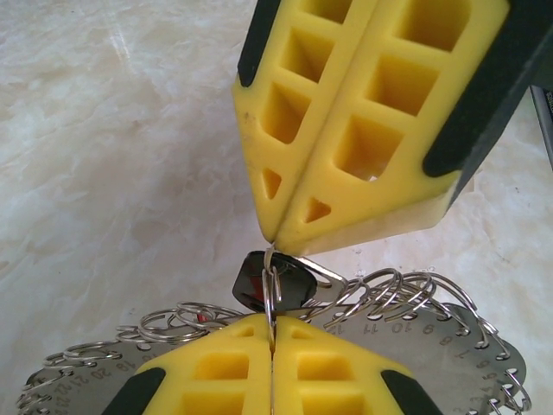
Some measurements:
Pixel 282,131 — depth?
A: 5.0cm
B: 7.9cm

B

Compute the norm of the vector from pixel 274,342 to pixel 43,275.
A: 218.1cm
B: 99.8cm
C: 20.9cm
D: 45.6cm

C

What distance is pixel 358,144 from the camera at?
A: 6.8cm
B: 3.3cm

A

